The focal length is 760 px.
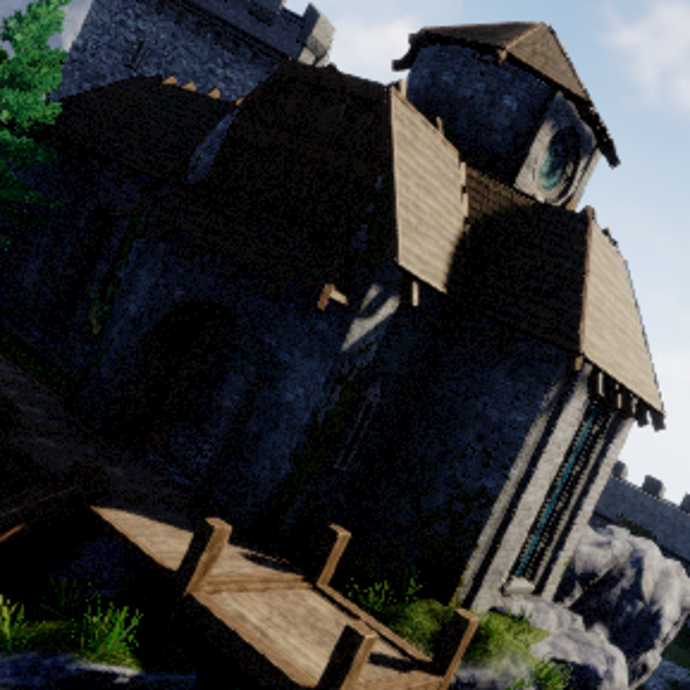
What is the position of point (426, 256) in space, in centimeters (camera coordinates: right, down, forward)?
(170, -174, 1515)

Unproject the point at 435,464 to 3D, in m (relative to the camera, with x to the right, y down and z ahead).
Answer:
(2.01, 2.55, 16.08)

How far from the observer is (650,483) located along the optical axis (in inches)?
1984

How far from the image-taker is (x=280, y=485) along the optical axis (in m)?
14.6

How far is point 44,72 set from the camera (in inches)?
929

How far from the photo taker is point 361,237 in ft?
48.5

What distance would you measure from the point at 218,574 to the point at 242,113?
33.1 feet

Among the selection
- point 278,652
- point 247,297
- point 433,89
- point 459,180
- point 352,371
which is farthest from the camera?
point 433,89

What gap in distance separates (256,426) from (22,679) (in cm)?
605

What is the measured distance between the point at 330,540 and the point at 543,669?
4.87m

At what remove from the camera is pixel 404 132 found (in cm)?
1551

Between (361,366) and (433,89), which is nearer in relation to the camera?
(361,366)

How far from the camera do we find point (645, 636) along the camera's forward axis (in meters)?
19.6

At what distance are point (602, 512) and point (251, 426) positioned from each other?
3867 centimetres

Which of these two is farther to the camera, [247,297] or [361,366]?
[247,297]

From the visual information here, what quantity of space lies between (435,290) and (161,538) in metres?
6.74

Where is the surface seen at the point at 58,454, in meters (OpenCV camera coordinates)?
(-5.09, 2.06, 15.28)

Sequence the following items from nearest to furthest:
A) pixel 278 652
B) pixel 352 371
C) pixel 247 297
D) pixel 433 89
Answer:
pixel 278 652 → pixel 352 371 → pixel 247 297 → pixel 433 89

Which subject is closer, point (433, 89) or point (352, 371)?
point (352, 371)

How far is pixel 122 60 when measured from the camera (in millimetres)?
42710

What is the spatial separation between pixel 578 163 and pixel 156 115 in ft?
44.1

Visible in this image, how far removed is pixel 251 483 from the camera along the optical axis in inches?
586

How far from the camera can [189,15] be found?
1682 inches
